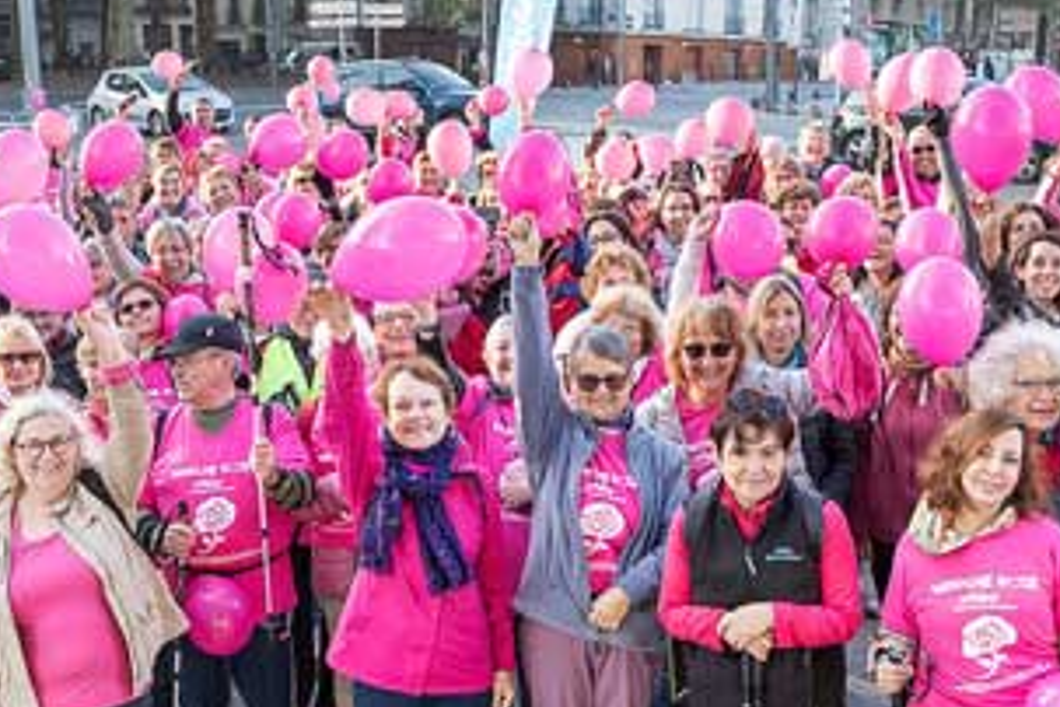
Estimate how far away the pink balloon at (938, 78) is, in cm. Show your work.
Opposite edges: (938, 46), (938, 108)
Physical size ~ 28.0 cm
Apparent size = 108 - 46 = 62 px
Focal length ~ 1590 px
Distance = focal length * physical size / apparent size = 1590 * 28.0 / 62 = 718.1 cm
